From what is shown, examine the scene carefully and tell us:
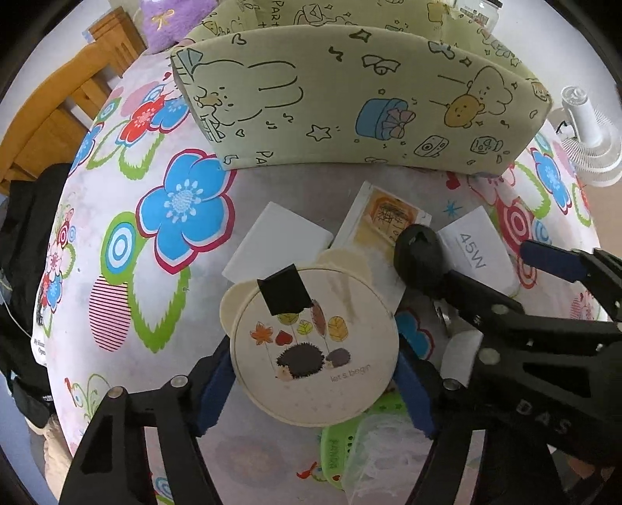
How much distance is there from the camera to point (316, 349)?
0.10 m

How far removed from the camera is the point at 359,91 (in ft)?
0.27

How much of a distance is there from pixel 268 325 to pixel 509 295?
0.443ft

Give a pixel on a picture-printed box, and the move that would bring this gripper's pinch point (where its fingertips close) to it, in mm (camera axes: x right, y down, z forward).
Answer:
(384, 221), offset (37, -61, -11)

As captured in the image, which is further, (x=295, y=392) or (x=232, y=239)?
(x=232, y=239)

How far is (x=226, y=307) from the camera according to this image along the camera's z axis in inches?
3.93

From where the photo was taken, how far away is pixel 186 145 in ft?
0.51

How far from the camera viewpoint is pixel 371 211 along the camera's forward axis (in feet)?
0.39

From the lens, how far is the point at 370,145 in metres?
0.12

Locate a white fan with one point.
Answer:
[591,136]

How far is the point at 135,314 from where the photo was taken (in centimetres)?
13.1

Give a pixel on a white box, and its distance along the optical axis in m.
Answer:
(280, 241), 0.115 m

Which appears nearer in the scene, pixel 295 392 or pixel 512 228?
pixel 295 392

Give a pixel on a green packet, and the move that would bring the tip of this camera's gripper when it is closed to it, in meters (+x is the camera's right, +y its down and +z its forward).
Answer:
(345, 449), offset (0.018, 0.067, -0.023)

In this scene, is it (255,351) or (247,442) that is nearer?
(255,351)

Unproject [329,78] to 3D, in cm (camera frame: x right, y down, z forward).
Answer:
(0.7, -8.0, 7.5)

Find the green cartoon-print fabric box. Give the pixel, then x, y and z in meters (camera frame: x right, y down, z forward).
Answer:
(361, 101), at (0.022, -0.078, 0.088)

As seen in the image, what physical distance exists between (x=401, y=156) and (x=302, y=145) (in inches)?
2.43

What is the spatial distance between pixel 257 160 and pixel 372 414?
0.16m

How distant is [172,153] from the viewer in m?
0.15

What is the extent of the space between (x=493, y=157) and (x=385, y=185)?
0.08 meters

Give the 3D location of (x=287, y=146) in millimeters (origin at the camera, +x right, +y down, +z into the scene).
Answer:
(-15, -71, 123)
